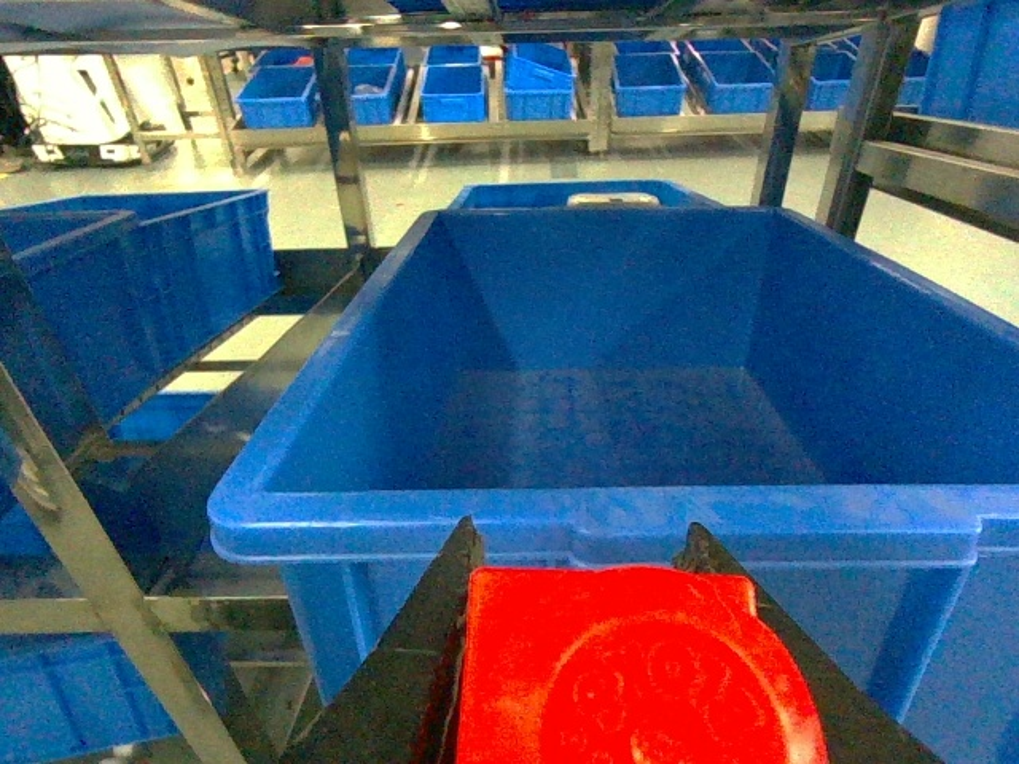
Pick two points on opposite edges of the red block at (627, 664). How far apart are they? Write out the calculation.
Physical span: about 3.4 cm
Edge pixels: (462, 664), (796, 664)
Apparent span = 796 - 462 = 334 px
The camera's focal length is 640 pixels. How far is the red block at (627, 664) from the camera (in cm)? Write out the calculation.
Depth = focal length * physical span / apparent span = 640 * 3.4 / 334 = 6.5 cm
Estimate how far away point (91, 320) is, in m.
0.59
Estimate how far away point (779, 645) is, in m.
0.07
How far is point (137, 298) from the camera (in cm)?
66.6
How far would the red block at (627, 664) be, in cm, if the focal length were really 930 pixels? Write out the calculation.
Depth = focal length * physical span / apparent span = 930 * 3.4 / 334 = 9.5 cm
